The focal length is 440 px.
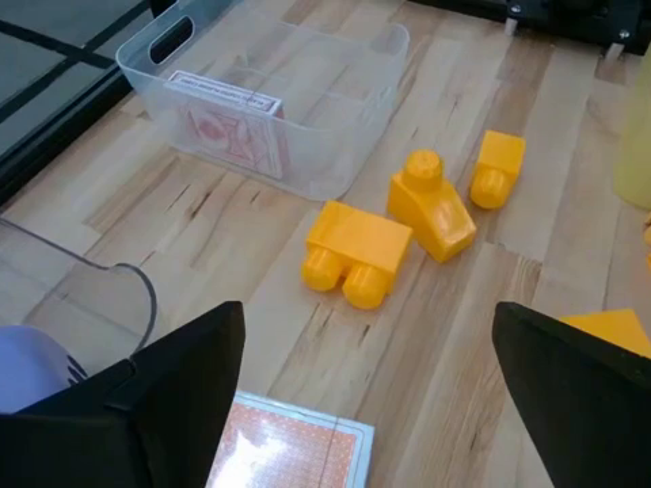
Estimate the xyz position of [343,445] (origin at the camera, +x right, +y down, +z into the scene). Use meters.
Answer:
(0.010, 0.107, 0.232)

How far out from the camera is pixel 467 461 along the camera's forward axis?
9.53 inches

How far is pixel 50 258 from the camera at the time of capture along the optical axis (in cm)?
32.6

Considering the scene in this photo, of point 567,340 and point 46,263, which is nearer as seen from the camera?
point 567,340

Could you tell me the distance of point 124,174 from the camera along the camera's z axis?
37.2 centimetres

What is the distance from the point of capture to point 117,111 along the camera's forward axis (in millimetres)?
417

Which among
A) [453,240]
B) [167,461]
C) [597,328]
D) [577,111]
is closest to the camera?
[167,461]

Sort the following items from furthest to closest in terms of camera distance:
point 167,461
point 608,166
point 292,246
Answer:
point 608,166, point 292,246, point 167,461

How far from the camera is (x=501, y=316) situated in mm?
103

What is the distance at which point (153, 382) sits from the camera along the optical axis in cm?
6.6

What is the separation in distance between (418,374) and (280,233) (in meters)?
0.142

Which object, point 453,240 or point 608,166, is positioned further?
point 608,166

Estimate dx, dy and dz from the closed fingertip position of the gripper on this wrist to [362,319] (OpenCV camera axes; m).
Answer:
(0.013, 0.030, 0.183)

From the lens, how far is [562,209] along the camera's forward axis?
338mm

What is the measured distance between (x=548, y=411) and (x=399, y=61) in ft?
1.101

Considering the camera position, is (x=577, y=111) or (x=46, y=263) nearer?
(x=46, y=263)

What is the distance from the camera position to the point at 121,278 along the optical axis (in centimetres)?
31.5

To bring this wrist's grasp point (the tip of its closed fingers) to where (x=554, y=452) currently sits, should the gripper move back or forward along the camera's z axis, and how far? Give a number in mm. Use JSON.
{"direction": "back", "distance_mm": 28}

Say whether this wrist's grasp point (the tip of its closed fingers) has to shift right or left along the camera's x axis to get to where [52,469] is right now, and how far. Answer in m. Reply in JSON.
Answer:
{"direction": "left", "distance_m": 0.040}

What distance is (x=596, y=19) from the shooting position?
0.436 meters

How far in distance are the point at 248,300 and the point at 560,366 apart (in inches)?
9.60

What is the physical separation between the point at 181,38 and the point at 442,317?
12.73 inches

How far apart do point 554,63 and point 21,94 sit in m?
1.944

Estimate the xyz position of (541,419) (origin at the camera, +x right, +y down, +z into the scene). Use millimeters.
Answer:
(43, 35, 85)

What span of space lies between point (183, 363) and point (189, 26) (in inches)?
15.53

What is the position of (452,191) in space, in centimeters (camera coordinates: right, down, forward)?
(8.9, -3.6, 30.6)

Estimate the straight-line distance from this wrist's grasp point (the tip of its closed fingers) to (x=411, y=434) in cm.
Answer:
17.2
